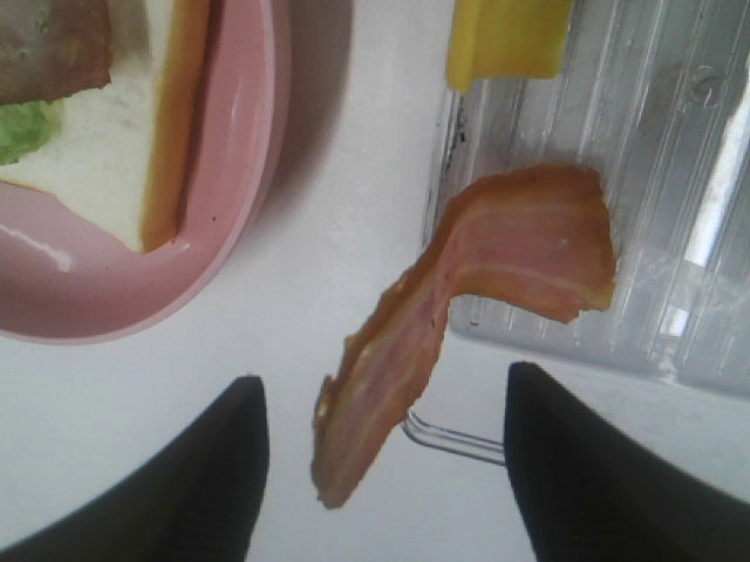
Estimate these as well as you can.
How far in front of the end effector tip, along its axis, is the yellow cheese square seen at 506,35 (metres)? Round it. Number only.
0.05
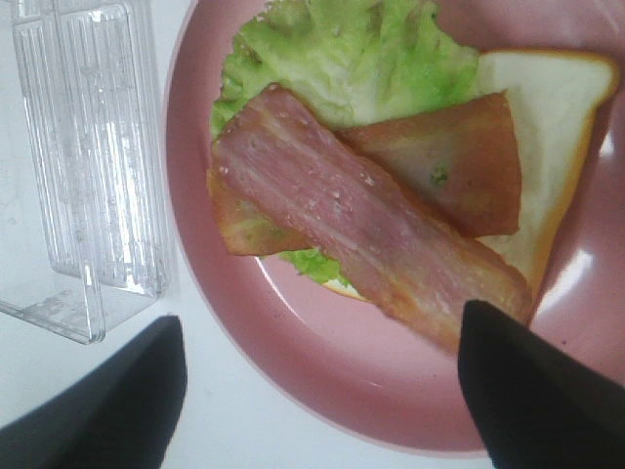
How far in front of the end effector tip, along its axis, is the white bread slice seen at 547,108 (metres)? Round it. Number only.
0.04
